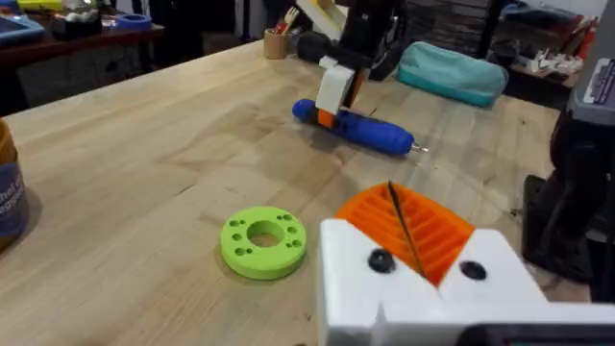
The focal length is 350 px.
Is there a screwdriver in this image? Answer in JSON.
Answer: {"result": true}
Depth-wise, the surface at 120,73 or the teal pouch: which comes first? Answer in JSON.
Answer: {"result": "teal pouch"}
